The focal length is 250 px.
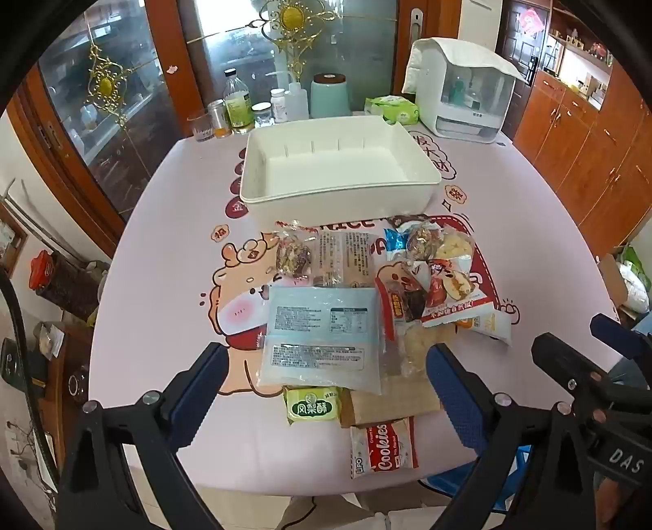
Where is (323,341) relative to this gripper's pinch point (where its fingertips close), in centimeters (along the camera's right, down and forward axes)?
(0.0, 3.9, 14.9)

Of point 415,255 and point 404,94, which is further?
point 404,94

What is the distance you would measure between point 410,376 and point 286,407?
0.144 metres

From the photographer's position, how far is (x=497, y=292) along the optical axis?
337 millimetres

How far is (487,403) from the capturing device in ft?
0.206

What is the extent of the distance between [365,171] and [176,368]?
0.494 metres

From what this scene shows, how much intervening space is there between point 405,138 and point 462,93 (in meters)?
0.281

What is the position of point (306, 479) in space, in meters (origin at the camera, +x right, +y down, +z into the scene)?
(-0.021, 0.242, 0.226)

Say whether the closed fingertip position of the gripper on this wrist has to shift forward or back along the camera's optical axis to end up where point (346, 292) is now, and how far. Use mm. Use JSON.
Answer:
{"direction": "forward", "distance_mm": 173}

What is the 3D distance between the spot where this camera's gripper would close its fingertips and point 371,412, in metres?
0.184

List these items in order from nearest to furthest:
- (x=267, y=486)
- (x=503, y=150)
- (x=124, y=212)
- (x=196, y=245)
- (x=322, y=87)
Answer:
1. (x=267, y=486)
2. (x=196, y=245)
3. (x=322, y=87)
4. (x=503, y=150)
5. (x=124, y=212)

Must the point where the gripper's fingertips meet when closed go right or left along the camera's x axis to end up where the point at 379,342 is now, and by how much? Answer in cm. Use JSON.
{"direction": "right", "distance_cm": 6.3}

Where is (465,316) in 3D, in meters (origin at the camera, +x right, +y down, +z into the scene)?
(0.166, 0.048, 0.259)

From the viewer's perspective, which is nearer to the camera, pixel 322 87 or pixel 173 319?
pixel 173 319

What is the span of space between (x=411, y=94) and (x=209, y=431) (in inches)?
36.16

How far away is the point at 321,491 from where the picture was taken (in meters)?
0.217

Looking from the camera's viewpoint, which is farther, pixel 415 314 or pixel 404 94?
pixel 404 94

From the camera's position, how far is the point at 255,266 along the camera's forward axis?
1.237 feet

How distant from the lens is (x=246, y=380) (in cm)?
29.1

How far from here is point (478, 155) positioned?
533mm

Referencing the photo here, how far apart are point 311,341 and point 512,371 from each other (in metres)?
0.300

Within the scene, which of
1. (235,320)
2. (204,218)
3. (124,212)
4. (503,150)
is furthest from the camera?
(124,212)

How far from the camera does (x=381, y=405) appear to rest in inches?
10.19

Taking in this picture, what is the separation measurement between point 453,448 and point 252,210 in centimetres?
43.0

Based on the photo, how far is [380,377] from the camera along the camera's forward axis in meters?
0.263

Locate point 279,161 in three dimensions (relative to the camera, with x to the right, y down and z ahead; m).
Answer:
(-0.099, -0.256, 0.512)

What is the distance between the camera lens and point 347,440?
0.251m
